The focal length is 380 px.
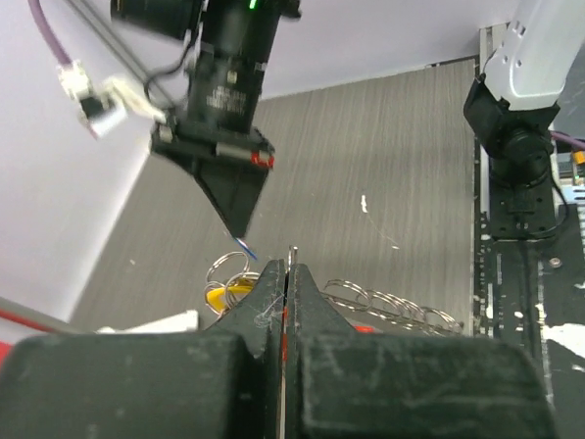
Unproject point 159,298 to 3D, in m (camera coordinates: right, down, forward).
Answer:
(-0.230, 0.136, 0.656)

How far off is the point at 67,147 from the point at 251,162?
2.018 feet

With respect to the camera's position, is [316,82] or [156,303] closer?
[156,303]

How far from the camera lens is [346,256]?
545 mm

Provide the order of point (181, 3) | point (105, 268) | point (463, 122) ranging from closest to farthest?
point (181, 3) → point (463, 122) → point (105, 268)

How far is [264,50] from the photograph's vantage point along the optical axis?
0.978ft

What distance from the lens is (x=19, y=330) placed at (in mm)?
671

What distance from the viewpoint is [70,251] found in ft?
2.495

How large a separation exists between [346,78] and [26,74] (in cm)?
59.4

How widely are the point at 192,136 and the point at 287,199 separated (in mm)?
357

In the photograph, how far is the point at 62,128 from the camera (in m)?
0.752

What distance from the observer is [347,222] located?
57.6 centimetres

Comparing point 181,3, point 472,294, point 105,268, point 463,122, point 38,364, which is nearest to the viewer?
point 38,364

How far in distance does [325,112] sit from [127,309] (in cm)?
50.9

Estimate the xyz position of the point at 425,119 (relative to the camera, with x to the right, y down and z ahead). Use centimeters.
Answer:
(21.3, -16.1, 61.7)

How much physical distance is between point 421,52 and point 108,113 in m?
0.606

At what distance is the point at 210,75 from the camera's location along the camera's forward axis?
295 mm

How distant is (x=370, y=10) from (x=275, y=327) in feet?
2.349

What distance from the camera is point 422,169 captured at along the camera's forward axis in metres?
0.569

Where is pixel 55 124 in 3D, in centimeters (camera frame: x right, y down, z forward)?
(-46.2, -18.4, 74.1)

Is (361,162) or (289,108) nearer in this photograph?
(361,162)

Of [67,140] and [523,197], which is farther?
[67,140]

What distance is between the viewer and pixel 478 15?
640mm
